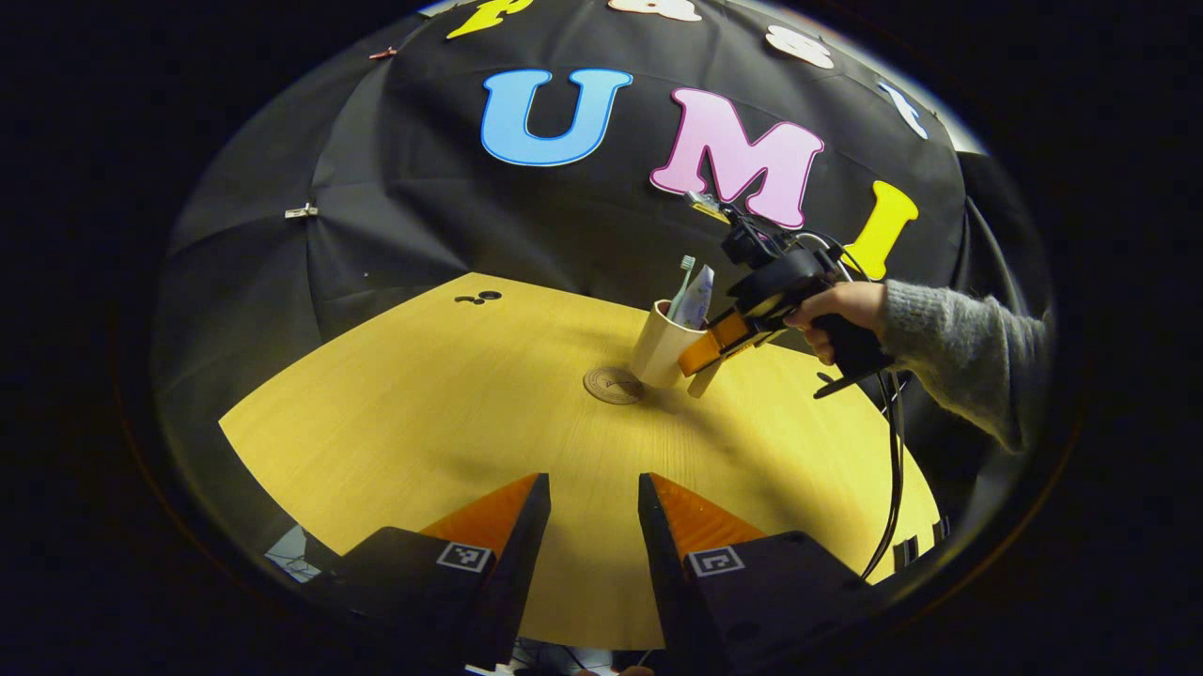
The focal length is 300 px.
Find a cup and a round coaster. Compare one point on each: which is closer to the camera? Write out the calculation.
Cup: pixel (665, 336), depth ~ 36.8 cm
Round coaster: pixel (612, 383), depth ~ 45.4 cm
Depths: 36.8 < 45.4
Answer: cup
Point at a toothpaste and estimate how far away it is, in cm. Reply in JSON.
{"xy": [695, 303], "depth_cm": 36.8}
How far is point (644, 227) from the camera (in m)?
0.610
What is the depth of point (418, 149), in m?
0.483
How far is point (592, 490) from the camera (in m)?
0.272
